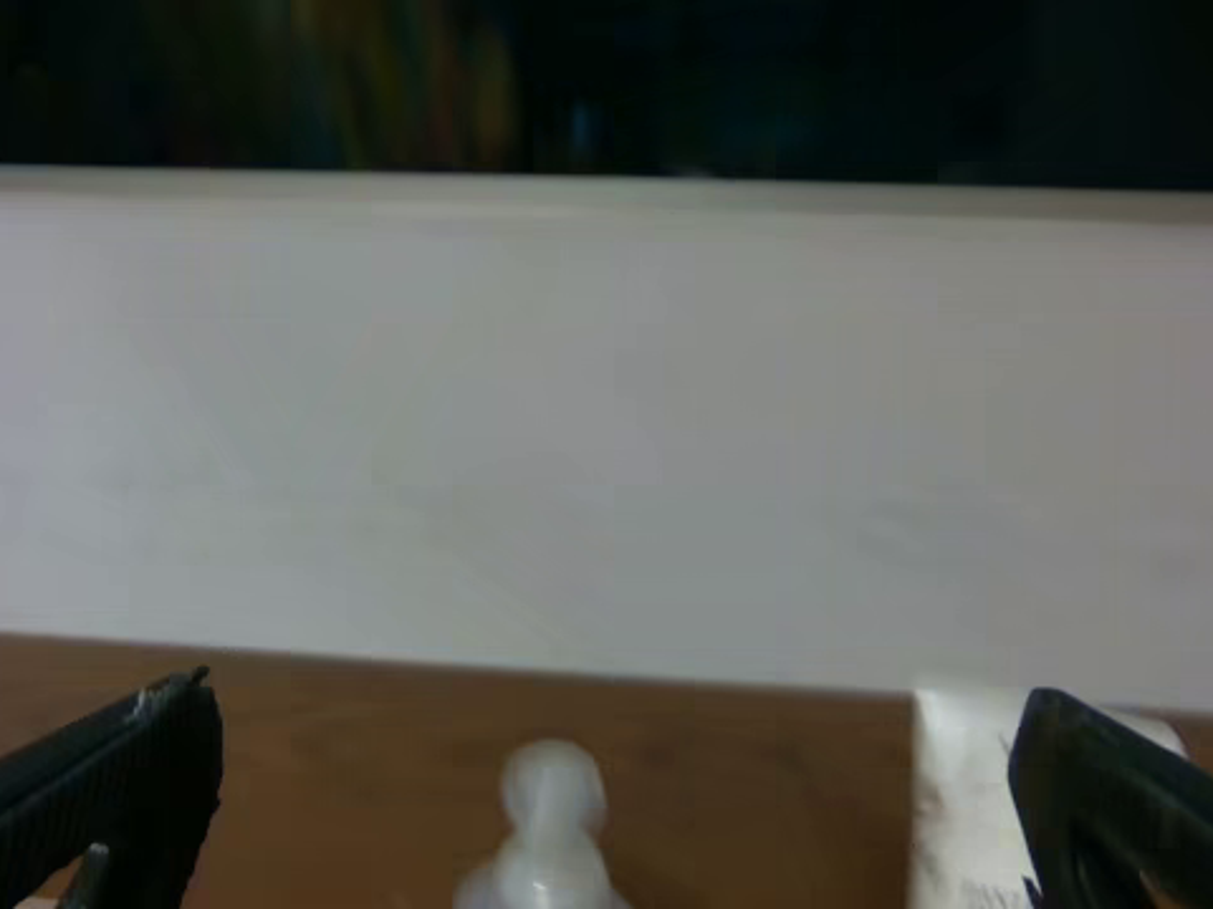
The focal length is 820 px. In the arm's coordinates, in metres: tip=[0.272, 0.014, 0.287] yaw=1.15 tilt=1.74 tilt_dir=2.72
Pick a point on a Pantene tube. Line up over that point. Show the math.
Pantene tube: at (971, 857)
Going straight down, the gripper lands: below the image
Offset right in the image: about 0.115 m
Offset up in the image: about 0.141 m
Image right, in the arm's axes = (cos(yaw), sin(yaw)) = (cos(1.15), sin(1.15)) = (0.408, 0.913)
Image up, in the arm's axes = (-sin(yaw), cos(yaw)) = (-0.913, 0.408)
Move = offset right * image right + offset up * image up = 0.115 * (0.408, 0.913) + 0.141 * (-0.913, 0.408) = (-0.082, 0.163) m
Goal = tip + move = (0.272, 0.014) + (-0.082, 0.163) = (0.190, 0.177) m
Distance to move = sqrt((-0.082)^2 + 0.163^2) = 0.182 m
Lined up to begin with (within 0.02 m)? 0.182 >= 0.02, so no
